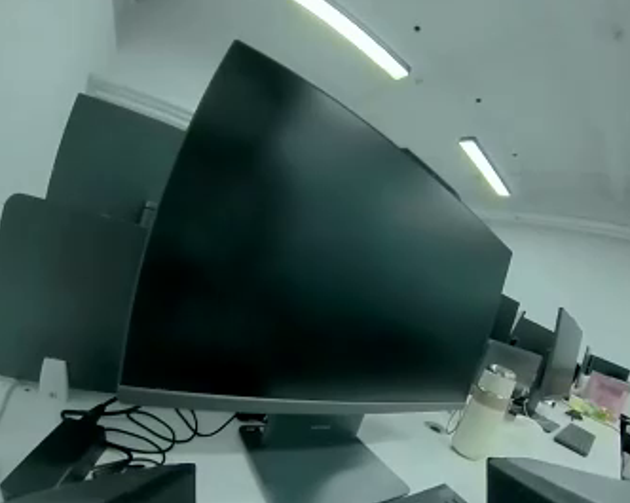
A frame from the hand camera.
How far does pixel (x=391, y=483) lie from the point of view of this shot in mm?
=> 314mm
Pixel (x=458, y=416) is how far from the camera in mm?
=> 674mm
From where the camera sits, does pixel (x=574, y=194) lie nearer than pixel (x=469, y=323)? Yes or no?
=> no
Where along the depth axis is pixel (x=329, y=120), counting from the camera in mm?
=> 285mm
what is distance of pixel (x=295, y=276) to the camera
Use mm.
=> 273mm
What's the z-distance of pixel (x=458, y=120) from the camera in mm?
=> 3292mm
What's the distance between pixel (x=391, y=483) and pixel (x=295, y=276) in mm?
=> 334mm
